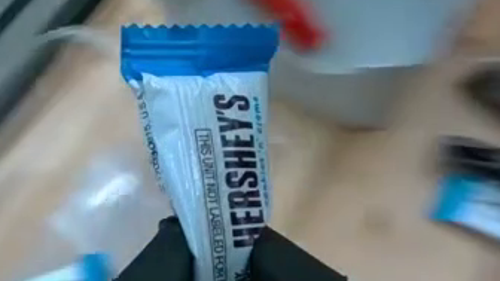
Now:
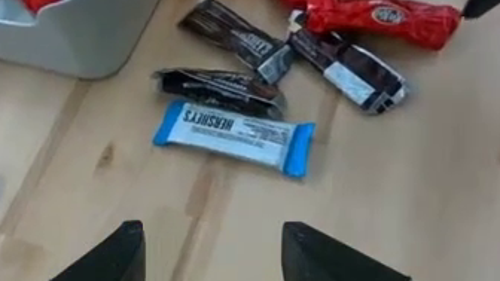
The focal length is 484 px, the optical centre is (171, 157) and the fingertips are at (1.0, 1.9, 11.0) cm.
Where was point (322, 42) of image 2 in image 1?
out of view
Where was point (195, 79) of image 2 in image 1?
[490, 159]
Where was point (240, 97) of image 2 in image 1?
out of view
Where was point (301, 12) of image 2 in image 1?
out of view
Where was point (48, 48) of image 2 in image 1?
[338, 98]
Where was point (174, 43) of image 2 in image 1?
[450, 105]
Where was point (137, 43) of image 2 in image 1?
[409, 99]
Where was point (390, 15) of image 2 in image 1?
out of view
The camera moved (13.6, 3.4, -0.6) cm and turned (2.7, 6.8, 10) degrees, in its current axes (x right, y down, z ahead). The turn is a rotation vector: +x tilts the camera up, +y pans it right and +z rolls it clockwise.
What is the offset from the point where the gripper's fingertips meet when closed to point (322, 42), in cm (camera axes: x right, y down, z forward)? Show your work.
Same point in image 1: out of view, so can't triangulate
Depth by eye ~ 30.2 cm
Right of the camera = (x - centre x) * depth / focal length = (322 - 171) * 30.2 / 484 = 9.4 cm
Down from the camera = (y - centre y) * depth / focal length = (42 - 157) * 30.2 / 484 = -7.2 cm
Offset = (right, down, depth) - fingertips = (9.4, -7.2, 30.2) - (1.0, 1.9, 11.0) = (8.4, -9.1, 19.2) cm
Between the fingers? no
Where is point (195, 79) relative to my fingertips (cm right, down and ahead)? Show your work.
Same point in image 1: (490, 159)
Lens distortion: small
Corrected for the turn = (490, 159) rotated by (-2.7, -6.8, -10) degrees = (411, 134)
Parallax in x = 411 - 195 = 216 px
Pixels from centre = 411 - 171 = 240 px
Depth = (focal length * move right - pixels from centre * move ahead) / parallax = (484 * 13.6 - 240 * (-0.6)) / 216 = (6582.4 - (-144)) / 216 = 6726.4 / 216 = 31.1 cm
Right of the camera = (x - centre x) * depth / focal length = (195 - 171) * 31.1 / 484 = 1.5 cm
Down from the camera = (y - centre y) * depth / focal length = (79 - 157) * 31.1 / 484 = -5.0 cm
Offset = (right, down, depth) - fingertips = (1.5, -5.0, 31.1) - (1.0, 1.9, 11.0) = (0.5, -6.9, 20.1) cm
Between the fingers? no
